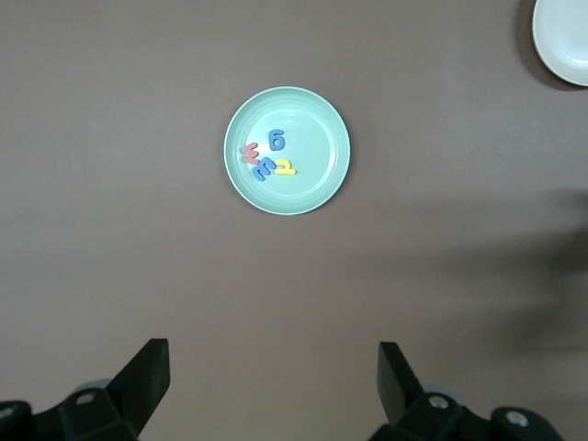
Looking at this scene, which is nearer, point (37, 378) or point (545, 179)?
point (545, 179)

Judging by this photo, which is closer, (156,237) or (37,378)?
(156,237)

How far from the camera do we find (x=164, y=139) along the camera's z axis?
23.20 inches

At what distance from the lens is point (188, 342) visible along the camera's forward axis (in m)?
0.644

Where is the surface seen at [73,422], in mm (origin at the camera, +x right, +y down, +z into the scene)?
(-59, 52, 94)

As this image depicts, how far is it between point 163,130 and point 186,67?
10.9cm

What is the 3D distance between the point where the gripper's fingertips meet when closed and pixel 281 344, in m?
0.499

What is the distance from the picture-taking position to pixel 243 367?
64.7cm

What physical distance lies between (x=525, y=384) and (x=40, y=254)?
2.942 ft

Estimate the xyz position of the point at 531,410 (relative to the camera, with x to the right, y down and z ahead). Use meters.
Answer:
(0.425, 0.337, 0.640)

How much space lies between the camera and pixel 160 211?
609 millimetres

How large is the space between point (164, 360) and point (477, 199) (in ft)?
1.874

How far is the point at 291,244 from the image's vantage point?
1.998ft

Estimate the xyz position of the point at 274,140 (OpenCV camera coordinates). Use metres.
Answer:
(-0.036, -0.136, 0.575)

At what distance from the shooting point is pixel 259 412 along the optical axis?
0.660 metres

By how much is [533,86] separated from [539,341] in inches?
16.95

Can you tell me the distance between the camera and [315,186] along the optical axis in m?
0.583

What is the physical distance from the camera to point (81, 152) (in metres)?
0.599

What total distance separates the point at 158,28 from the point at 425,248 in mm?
565

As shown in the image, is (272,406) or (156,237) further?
(272,406)

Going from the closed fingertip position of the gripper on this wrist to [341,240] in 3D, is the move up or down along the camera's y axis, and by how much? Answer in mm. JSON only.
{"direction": "up", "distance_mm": 35}

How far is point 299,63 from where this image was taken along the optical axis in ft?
1.849

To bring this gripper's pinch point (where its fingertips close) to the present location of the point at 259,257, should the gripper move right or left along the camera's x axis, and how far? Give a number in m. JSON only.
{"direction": "left", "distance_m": 0.054}

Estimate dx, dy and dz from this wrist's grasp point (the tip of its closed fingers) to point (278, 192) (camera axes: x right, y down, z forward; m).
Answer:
(-0.019, -0.115, 0.425)

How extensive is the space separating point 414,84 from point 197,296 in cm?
50.7
